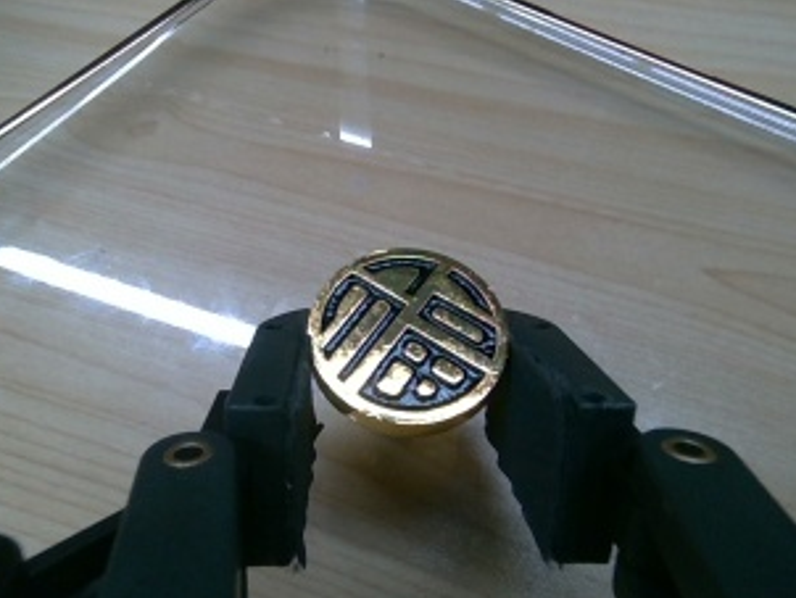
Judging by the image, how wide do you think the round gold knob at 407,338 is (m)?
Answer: 0.030 m
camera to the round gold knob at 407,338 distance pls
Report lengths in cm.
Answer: 8.6 cm
